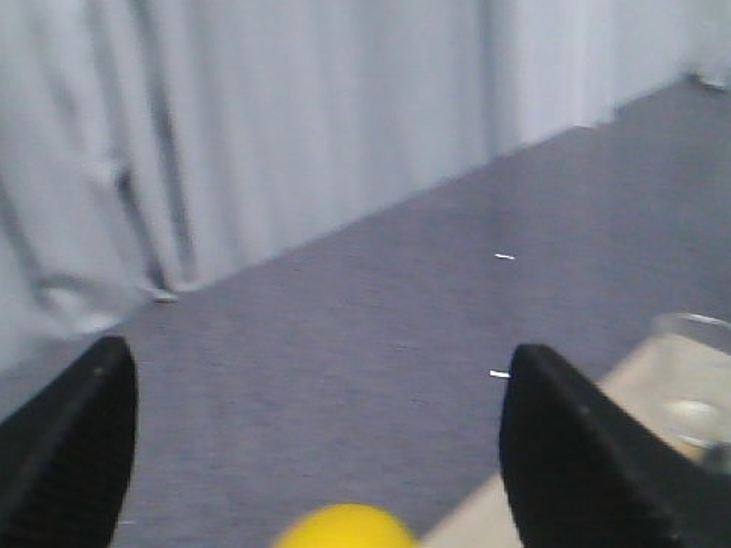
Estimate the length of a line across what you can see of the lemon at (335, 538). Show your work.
Physical span ~ 6.0 cm
Edges: (280, 538), (413, 538)
Span in the image = 413 - 280 = 133 px
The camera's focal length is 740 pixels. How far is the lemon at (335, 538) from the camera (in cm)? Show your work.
Distance from the camera = focal length * physical span / span in the image = 740 * 6.0 / 133 = 33.4 cm
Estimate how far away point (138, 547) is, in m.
0.42
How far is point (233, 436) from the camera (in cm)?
49.4
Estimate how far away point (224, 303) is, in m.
0.66
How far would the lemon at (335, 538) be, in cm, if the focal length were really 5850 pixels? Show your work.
Distance from the camera = focal length * physical span / span in the image = 5850 * 6.0 / 133 = 263.9 cm
